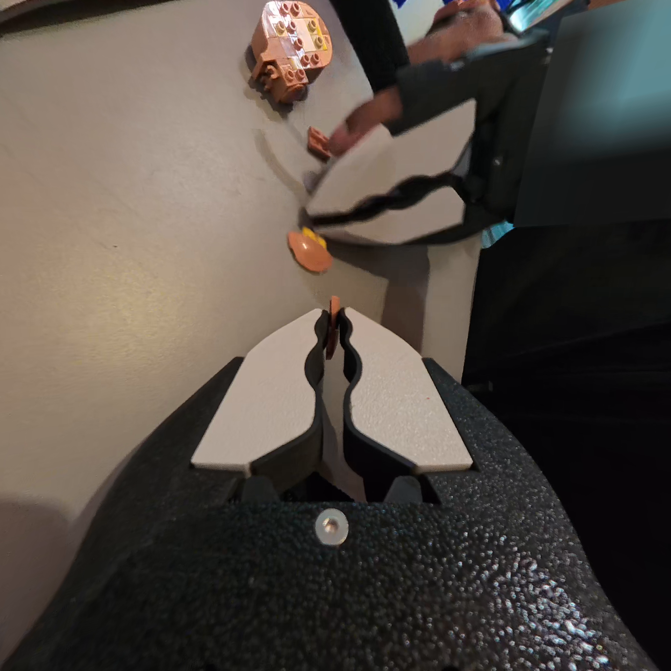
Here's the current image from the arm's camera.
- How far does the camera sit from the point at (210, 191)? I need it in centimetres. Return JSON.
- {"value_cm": 13.3}
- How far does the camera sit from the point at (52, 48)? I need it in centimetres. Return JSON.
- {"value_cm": 10.3}
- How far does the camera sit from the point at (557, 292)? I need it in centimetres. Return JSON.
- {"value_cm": 24.0}
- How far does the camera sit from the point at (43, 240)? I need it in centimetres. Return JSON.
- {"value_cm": 9.2}
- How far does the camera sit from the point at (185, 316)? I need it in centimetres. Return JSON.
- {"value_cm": 11.6}
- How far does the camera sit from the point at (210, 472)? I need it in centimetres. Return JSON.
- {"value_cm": 6.1}
